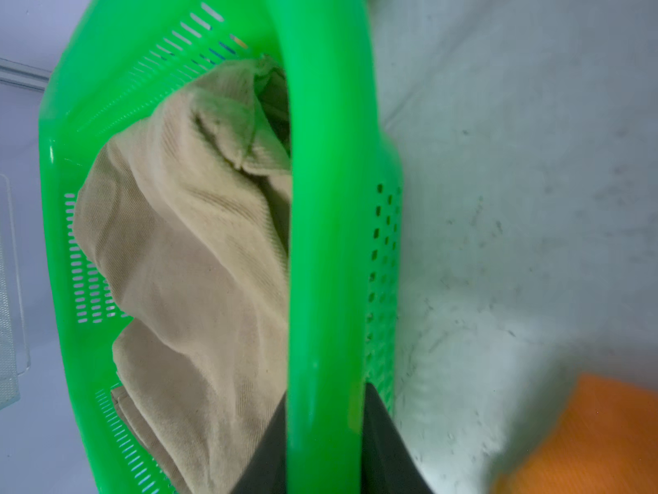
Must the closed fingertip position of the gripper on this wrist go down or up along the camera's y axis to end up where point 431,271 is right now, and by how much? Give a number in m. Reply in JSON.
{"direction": "up", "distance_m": 0.039}

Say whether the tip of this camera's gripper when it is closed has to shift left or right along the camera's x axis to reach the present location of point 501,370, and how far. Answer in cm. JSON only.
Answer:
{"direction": "right", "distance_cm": 7.4}

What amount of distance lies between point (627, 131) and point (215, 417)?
0.783 ft

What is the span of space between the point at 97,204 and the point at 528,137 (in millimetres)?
274

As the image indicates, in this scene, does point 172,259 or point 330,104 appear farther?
point 172,259

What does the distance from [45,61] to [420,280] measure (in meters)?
0.696

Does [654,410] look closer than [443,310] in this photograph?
Yes

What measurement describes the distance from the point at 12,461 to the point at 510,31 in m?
0.832

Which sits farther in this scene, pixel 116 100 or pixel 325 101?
pixel 116 100

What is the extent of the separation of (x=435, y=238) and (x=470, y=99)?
57 millimetres

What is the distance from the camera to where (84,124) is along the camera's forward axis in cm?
23.1

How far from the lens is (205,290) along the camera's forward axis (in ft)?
0.610

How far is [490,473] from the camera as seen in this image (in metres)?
0.125

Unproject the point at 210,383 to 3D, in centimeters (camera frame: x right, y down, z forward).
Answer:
(-8.1, 8.7, 19.1)

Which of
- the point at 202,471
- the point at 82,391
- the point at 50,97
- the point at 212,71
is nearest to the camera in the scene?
the point at 212,71

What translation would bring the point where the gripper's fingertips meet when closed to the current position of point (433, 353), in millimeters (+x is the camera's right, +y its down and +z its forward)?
(51, -1, 42)

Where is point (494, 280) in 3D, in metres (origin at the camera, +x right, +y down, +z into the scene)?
(0.070, 0.013, 0.118)

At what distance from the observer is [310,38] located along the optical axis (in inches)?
2.33

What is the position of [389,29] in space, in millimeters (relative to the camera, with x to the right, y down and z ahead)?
(30, -101, 137)

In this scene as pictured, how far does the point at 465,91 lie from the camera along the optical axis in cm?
11.9

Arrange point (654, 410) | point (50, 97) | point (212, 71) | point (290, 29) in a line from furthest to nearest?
point (50, 97) > point (212, 71) > point (654, 410) > point (290, 29)

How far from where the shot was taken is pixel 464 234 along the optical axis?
0.124 metres

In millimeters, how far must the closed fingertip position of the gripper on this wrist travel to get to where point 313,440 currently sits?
40

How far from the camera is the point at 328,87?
0.060m

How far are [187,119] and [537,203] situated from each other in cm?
14.5

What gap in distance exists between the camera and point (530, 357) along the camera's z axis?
0.112 meters

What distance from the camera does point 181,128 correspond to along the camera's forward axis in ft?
0.396
